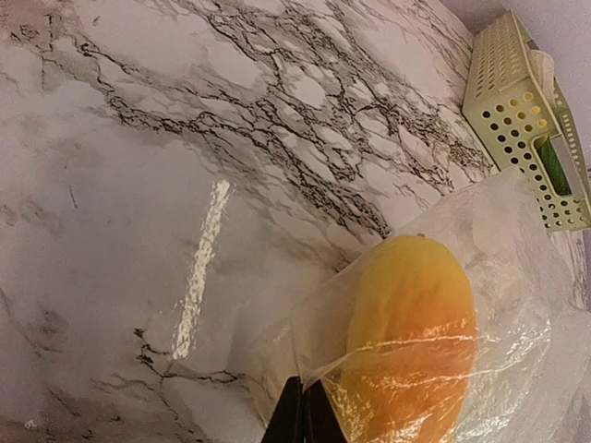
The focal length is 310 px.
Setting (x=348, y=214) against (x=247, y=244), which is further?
(x=348, y=214)

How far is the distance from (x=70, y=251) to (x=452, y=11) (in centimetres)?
53.8

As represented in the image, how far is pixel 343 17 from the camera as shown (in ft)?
0.66

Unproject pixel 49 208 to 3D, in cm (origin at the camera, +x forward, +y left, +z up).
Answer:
(8.9, 9.2, 0.7)

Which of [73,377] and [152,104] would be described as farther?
[152,104]

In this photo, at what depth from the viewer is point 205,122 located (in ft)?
0.42

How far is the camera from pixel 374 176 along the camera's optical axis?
17.5 centimetres

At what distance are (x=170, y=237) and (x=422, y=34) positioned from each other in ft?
1.03

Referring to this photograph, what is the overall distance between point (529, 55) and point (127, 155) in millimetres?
467

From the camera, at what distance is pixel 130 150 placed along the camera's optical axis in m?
0.11

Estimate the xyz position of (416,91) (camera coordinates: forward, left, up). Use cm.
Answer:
(22.5, -9.3, 11.0)

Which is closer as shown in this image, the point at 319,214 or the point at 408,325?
the point at 408,325

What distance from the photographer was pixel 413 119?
212mm

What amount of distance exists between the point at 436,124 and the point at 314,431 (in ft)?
0.78

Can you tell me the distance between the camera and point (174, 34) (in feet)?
0.42

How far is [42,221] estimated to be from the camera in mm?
86

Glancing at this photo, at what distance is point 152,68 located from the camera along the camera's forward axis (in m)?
0.12

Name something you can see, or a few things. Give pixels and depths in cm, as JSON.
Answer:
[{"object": "orange-yellow mango", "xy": [406, 341], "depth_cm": 10.6}]
